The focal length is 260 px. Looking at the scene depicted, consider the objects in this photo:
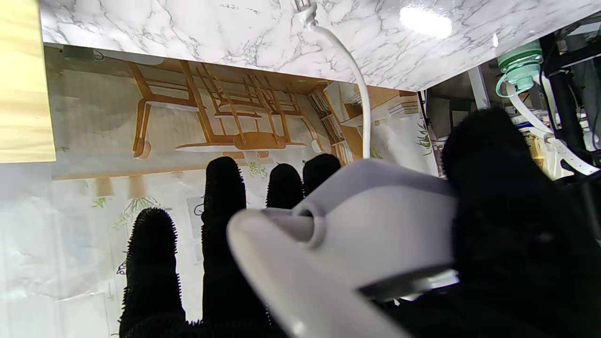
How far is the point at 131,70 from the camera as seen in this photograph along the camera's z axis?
0.629 metres

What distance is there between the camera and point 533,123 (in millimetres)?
738

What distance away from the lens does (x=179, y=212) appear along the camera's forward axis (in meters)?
0.573

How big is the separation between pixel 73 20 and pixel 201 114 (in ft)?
1.248

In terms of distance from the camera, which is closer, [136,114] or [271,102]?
[136,114]

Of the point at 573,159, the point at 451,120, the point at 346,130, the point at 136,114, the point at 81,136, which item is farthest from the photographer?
the point at 451,120

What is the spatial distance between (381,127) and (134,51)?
1107mm

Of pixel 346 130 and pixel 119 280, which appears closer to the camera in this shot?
pixel 119 280

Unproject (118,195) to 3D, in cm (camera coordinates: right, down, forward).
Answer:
(-35.6, 4.9, 51.8)

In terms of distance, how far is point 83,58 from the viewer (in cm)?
57.2

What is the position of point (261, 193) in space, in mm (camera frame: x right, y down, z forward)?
(-89, 62, 710)

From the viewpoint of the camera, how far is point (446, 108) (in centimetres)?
233.1

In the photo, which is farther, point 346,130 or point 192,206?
point 346,130

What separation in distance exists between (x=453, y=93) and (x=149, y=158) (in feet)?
8.447

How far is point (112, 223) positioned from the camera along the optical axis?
49.9 cm

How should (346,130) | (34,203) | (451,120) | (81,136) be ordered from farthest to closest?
(451,120), (346,130), (81,136), (34,203)

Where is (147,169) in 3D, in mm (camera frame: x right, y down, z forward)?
(-323, -3, 566)

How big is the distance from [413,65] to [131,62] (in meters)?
0.701

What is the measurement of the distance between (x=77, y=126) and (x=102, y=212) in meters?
0.185

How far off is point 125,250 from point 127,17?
0.407m

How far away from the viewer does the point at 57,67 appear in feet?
1.745

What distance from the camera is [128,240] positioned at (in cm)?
50.3

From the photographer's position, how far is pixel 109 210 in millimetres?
502
